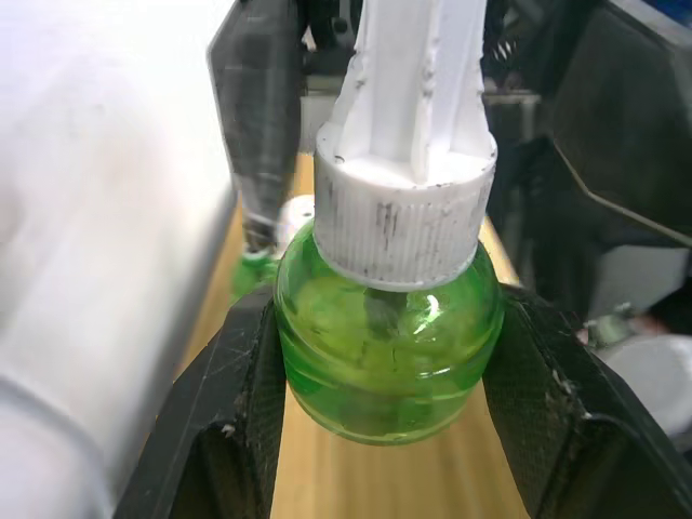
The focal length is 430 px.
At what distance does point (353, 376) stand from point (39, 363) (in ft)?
0.625

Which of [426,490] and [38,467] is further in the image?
[426,490]

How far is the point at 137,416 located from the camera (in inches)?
11.59

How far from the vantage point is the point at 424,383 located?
0.071 meters

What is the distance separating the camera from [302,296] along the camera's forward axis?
7.1 centimetres

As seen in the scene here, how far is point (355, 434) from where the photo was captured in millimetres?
80

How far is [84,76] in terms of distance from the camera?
0.727 ft

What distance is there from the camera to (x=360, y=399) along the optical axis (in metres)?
0.073

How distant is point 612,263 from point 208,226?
2.563ft

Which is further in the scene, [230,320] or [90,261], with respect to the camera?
[90,261]

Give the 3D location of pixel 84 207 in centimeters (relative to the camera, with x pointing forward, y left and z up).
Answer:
(22.5, 13.6, 2.5)

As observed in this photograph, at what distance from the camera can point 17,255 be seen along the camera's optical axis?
18.0cm

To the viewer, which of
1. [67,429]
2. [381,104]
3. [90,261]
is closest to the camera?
[381,104]

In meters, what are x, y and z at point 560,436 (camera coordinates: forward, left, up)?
(0.060, -0.031, -0.026)

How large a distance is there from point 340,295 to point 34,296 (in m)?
0.184

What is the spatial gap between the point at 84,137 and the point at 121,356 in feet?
0.438

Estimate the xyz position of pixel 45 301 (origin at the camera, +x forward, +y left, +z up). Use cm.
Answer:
(19.8, 13.8, -2.1)

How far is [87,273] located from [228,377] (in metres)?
0.207

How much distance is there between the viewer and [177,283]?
1.156 feet

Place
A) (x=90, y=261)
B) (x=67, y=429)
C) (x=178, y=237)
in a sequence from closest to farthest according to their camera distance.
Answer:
(x=67, y=429) → (x=90, y=261) → (x=178, y=237)

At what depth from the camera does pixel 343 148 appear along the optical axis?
58mm

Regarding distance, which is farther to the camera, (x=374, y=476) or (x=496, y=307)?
(x=374, y=476)

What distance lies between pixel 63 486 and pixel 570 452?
244mm
